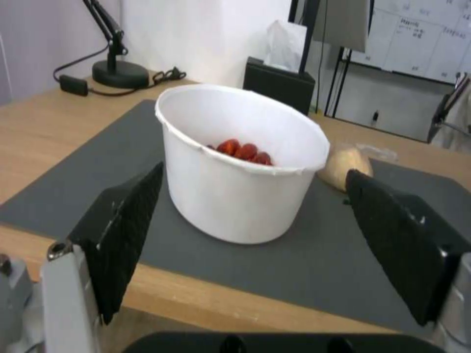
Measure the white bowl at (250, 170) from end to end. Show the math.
Actual size: about 17.4 cm
Opposite edges: (163, 137), (306, 191)
Apparent size = sqrt((306 - 163)^2 + (191 - 137)^2) = 153 px
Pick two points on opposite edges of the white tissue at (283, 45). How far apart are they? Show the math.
Actual size: about 10.2 cm
Opposite edges: (268, 42), (303, 49)
Apparent size = sqrt((303 - 268)^2 + (49 - 42)^2) = 36 px
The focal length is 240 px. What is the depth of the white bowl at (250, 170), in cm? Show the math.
Distance from the camera = focal length * actual size / apparent size = 240 * 17.4 / 153 = 27.3 cm
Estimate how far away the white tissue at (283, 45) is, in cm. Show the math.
Distance from the camera = focal length * actual size / apparent size = 240 * 10.2 / 36 = 68.0 cm
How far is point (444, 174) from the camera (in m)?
0.615
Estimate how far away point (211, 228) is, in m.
0.281
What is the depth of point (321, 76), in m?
2.751
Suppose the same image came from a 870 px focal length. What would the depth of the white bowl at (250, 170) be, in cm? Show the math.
Distance from the camera = focal length * actual size / apparent size = 870 * 17.4 / 153 = 98.9 cm
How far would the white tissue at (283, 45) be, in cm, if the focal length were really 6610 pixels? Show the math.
Distance from the camera = focal length * actual size / apparent size = 6610 * 10.2 / 36 = 1872.8 cm
